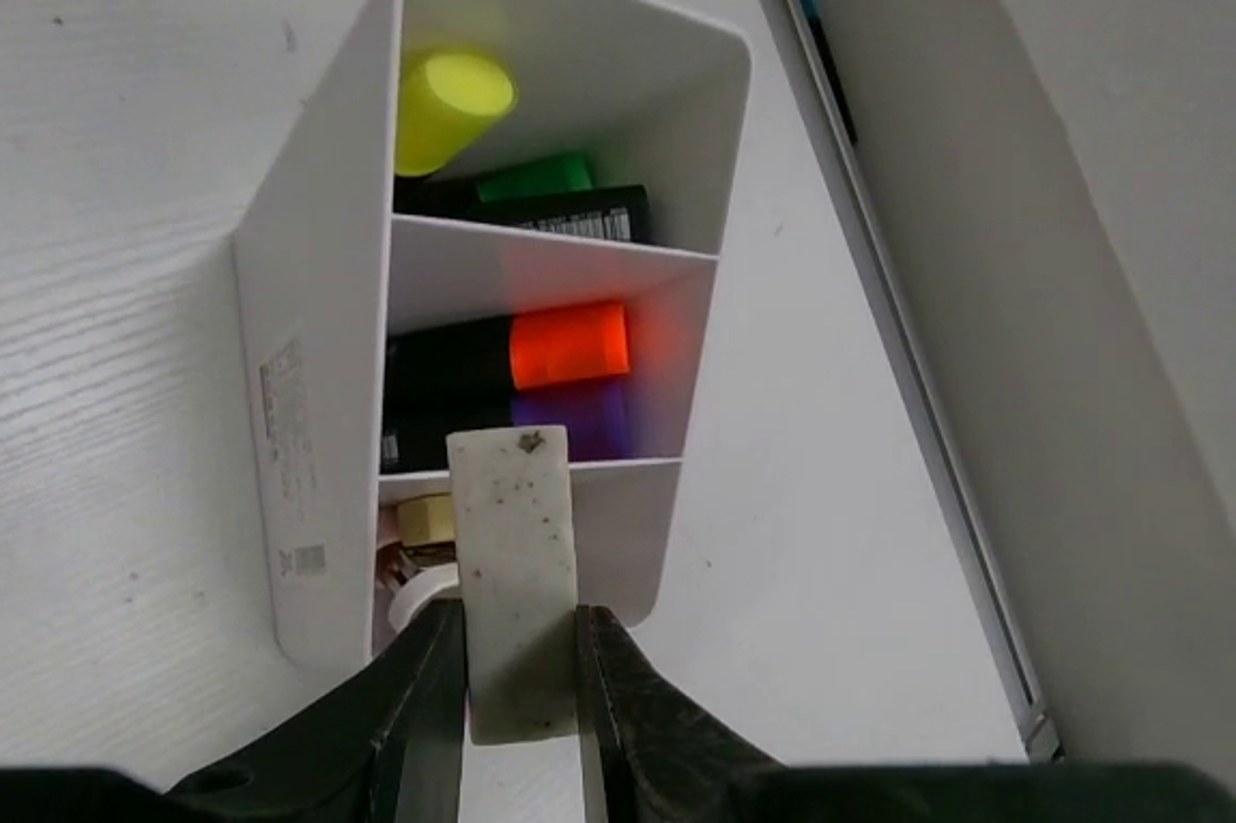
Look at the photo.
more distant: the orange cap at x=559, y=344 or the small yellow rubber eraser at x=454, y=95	orange cap
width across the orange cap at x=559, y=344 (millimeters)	20
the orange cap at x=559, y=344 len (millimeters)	32
